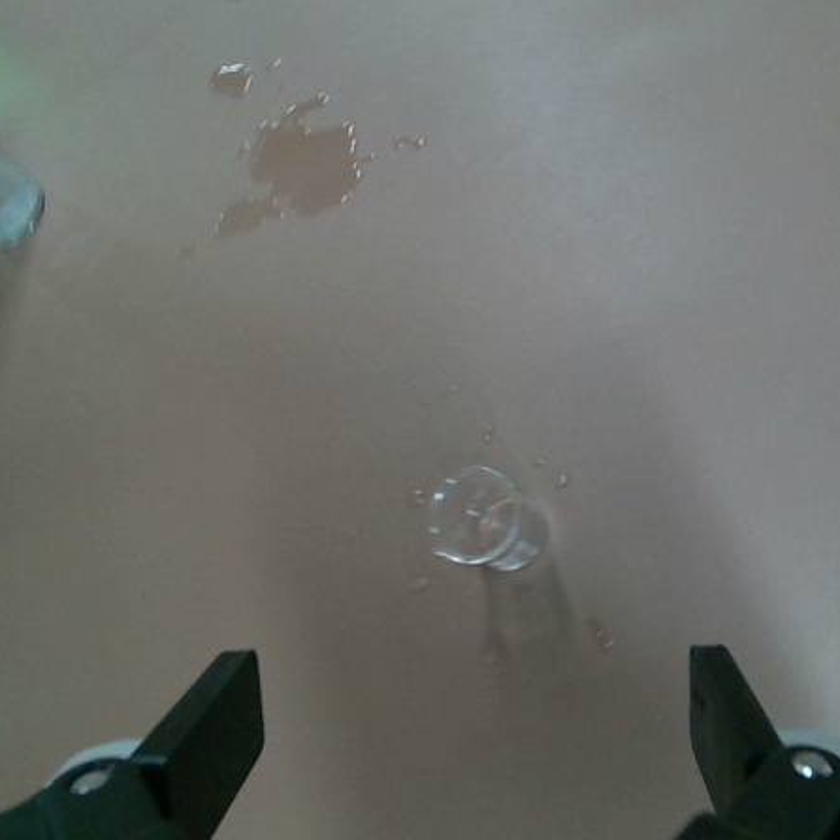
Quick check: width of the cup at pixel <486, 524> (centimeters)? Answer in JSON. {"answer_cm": 7.3}
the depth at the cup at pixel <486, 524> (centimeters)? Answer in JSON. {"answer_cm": 44.6}
